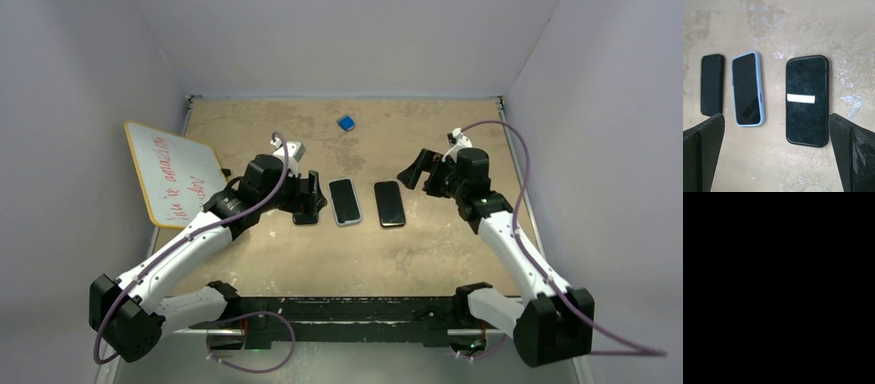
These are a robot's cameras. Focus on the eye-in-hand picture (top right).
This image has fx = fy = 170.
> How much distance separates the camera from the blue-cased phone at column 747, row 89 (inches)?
It's roughly 14.2 in from the lens.
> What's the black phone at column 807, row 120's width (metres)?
I'd estimate 0.074 m.
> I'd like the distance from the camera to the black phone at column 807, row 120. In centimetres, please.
It's roughly 29.3 cm from the lens.
